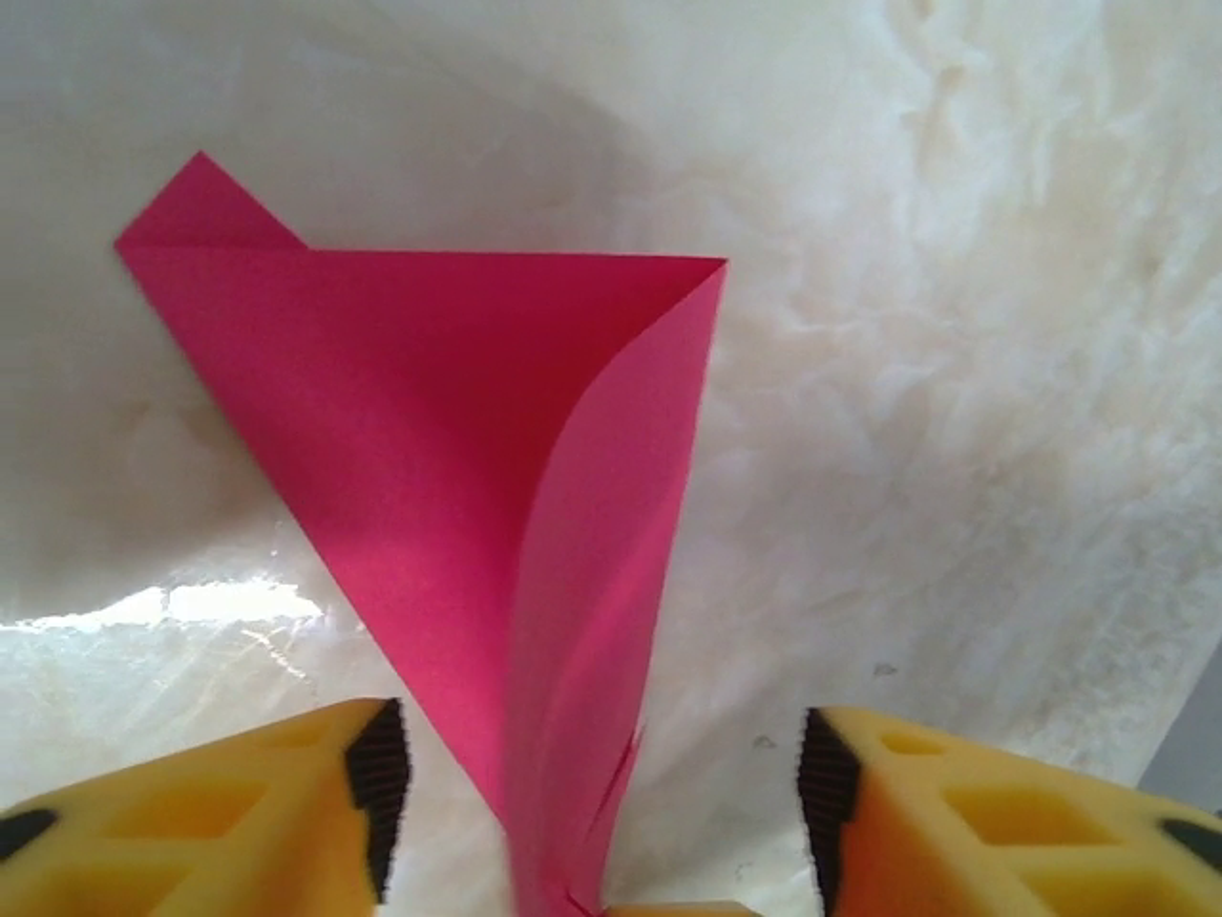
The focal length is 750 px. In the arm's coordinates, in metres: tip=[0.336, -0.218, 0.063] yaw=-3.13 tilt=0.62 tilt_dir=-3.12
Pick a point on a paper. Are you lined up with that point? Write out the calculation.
Paper: at (468, 425)
Where the gripper would land, going straight down: (478, 604)
Gap right in the picture ≈ 0.000 m
Gap up in the picture ≈ 0.031 m
Picture right, in the arm's axes = (cos(yaw), sin(yaw)) = (cos(-3.13), sin(-3.13)) = (-1.000, -0.012)
Picture up, in the arm's axes = (-sin(yaw), cos(yaw)) = (0.012, -1.000)
Move = gap right * picture right + gap up * picture up = 0.000 * (-1.000, -0.012) + 0.031 * (0.012, -1.000) = (0.000, -0.031) m
New position = tip + move = (0.336, -0.218) + (0.000, -0.031) = (0.336, -0.249) m
Length of the move = sqrt(0.000^2 + (-0.031)^2) = 0.031 m
Lined up (within 0.02 m)? 0.031 >= 0.02, so no
